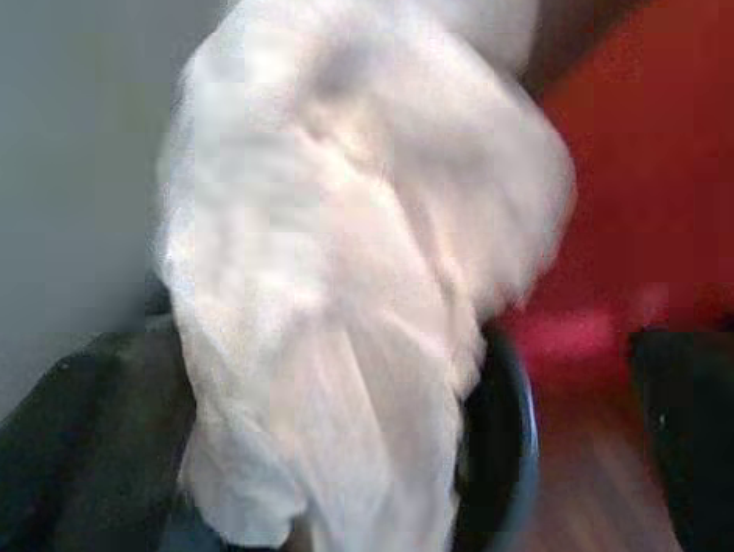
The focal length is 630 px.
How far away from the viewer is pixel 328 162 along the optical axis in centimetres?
10.2

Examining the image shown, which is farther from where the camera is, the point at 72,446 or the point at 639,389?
the point at 639,389

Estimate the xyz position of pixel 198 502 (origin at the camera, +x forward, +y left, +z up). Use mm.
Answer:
(100, 27, -37)

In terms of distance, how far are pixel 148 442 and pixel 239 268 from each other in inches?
1.07

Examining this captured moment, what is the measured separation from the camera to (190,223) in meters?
0.095

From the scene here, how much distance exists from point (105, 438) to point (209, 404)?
21mm

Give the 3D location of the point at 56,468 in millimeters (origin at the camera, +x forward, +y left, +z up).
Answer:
(62, 31, -19)

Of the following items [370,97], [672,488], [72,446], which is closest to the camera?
[72,446]

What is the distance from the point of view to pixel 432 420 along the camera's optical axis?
0.338 feet

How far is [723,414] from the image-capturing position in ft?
0.243

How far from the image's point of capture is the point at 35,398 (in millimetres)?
73

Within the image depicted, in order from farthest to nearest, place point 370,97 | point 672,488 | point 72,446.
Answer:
point 370,97
point 672,488
point 72,446

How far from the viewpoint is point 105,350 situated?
0.262ft

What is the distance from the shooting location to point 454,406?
0.106m

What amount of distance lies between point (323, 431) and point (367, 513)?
0.018 metres

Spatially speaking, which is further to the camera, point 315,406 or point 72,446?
point 315,406

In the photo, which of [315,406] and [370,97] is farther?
[370,97]

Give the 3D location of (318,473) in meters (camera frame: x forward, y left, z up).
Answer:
(0.093, 0.007, -0.030)

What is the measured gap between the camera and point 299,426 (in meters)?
0.092

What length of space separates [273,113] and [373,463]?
0.058 meters

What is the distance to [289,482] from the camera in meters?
0.093

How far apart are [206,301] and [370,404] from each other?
30 mm
